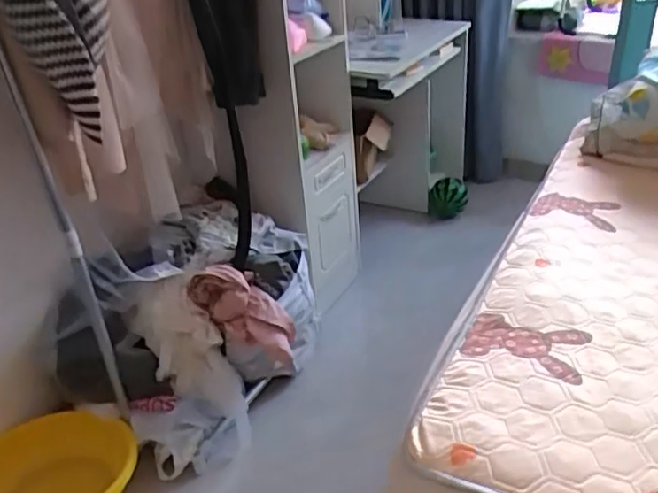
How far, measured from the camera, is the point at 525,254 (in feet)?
4.570

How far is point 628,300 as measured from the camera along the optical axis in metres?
1.245

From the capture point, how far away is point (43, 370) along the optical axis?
5.312 feet

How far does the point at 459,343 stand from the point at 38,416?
1054 millimetres

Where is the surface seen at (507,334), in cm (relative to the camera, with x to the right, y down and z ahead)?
(32.9, 16.2, 117.5)

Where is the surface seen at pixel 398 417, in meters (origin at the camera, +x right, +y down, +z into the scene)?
(0.186, 0.457, 1.725)

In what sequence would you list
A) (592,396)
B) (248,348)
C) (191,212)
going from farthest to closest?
(191,212) > (248,348) > (592,396)

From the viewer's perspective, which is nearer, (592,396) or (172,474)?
(592,396)

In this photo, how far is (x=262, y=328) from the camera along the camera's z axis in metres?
1.604

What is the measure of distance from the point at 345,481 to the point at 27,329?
824 millimetres

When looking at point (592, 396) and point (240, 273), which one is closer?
point (592, 396)

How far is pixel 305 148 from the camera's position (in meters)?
1.781

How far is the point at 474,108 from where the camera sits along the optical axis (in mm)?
2857

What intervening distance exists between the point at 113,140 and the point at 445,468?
3.035 ft

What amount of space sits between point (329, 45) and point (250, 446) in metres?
1.069

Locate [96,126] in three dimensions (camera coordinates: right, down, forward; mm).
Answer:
(-421, -220, 1272)

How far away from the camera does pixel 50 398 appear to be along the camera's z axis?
5.402 feet

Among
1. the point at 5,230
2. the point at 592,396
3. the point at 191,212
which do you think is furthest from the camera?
the point at 191,212

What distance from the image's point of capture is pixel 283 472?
1.663 meters

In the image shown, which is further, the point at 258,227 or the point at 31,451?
the point at 258,227

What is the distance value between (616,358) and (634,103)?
881mm

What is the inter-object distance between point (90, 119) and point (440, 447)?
0.853 metres

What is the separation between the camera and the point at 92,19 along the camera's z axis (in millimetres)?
1187
